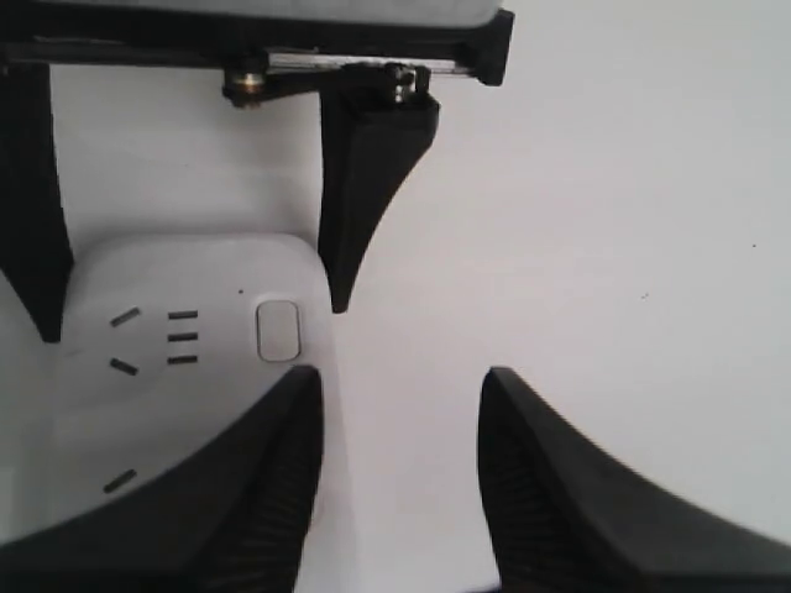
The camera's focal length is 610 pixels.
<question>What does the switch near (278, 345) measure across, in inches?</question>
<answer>0.4 inches</answer>
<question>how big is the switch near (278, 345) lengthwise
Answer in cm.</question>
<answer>1.8 centimetres</answer>
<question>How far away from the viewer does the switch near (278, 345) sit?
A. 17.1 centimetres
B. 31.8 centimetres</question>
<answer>A. 17.1 centimetres</answer>
